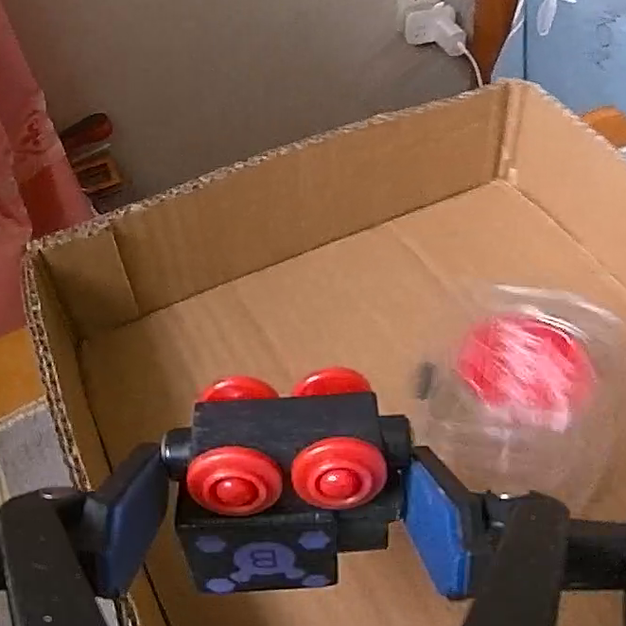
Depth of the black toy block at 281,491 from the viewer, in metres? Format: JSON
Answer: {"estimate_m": 0.133}
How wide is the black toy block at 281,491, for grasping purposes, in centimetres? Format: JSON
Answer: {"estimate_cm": 4.4}
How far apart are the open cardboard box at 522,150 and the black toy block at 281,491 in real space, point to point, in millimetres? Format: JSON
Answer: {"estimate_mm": 275}
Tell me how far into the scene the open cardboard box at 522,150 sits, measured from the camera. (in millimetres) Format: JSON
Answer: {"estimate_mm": 351}
